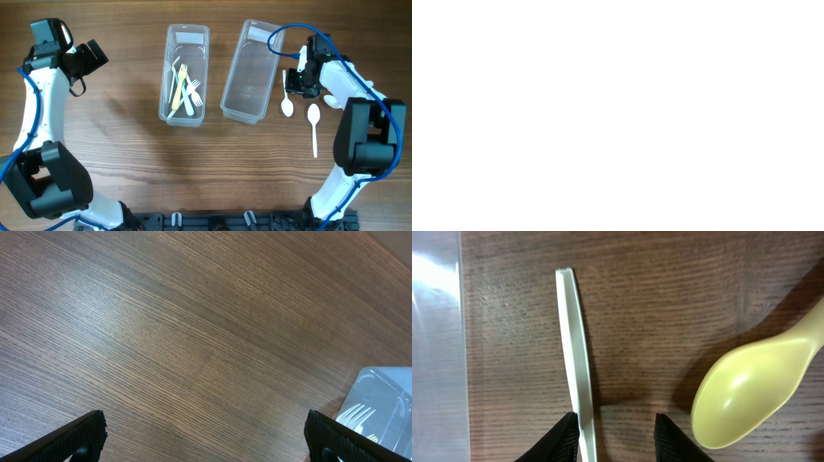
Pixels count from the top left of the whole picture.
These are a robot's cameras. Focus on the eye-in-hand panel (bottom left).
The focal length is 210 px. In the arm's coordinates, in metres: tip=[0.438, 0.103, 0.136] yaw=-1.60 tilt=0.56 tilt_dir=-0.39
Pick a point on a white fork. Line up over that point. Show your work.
White fork: at (352, 418)
Spot straight below the gripper: (176, 384)
Offset right in the image ~ 0.248 m
Offset up in the image ~ -0.051 m
Image right, in the arm's axes = (cos(yaw), sin(yaw)) = (cos(-1.60), sin(-1.60)) = (-0.029, -1.000)
Image up, in the arm's axes = (-sin(yaw), cos(yaw)) = (1.000, -0.029)
Move = offset right * image right + offset up * image up = 0.248 * (-0.029, -1.000) + (-0.051) * (1.000, -0.029) = (-0.058, -0.247) m
Target = tip + move = (0.438, 0.103) + (-0.058, -0.247) = (0.380, -0.144) m
Distance to move = sqrt((-0.058)**2 + (-0.247)**2) = 0.254 m
Already lined up (within 0.02 m)? 0.254 >= 0.02, so no
